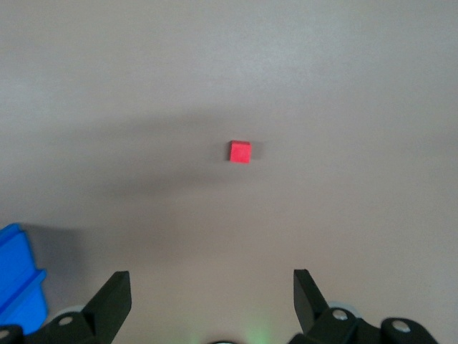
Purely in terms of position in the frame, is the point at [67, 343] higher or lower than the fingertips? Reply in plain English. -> In the frame, the point at [67, 343] appears lower than the fingertips.
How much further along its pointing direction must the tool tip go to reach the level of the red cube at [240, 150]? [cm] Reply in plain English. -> The remaining forward travel before the fingers are even with the red cube at [240, 150] is 36.5 cm.
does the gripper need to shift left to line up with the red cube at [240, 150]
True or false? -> false
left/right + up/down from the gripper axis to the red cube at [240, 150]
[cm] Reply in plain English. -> In the gripper's frame, pointing the fingers straight at the red cube at [240, 150] calls for a shift of 3.2 cm to the right and 6.0 cm up.
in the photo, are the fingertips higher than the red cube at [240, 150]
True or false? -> False.
